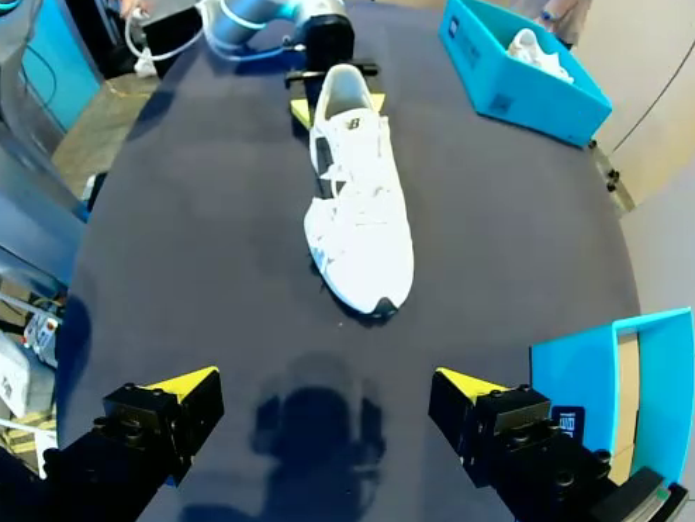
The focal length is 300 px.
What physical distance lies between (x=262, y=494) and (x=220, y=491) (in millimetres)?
49

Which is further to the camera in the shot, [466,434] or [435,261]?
[435,261]

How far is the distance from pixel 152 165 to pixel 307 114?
0.257m

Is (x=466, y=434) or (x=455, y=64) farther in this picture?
(x=455, y=64)

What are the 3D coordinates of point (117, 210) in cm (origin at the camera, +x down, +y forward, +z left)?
(-7.9, 34.2, 34.3)

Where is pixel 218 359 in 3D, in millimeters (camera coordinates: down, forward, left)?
(107, 288, 139)

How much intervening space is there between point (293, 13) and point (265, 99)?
0.169 meters

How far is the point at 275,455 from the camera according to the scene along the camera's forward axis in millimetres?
256

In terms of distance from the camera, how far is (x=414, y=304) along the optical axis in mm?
328

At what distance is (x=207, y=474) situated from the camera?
0.775 feet

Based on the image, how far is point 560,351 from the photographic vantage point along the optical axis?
0.847 feet

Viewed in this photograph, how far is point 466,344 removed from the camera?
0.316 meters

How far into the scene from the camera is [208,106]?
426mm

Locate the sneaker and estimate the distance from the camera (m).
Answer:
(358, 194), 0.289 m

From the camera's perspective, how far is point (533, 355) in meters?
0.306

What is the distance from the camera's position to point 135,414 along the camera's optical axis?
0.194 ft

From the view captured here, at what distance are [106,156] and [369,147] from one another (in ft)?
6.223

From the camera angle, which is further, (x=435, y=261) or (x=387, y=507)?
(x=435, y=261)
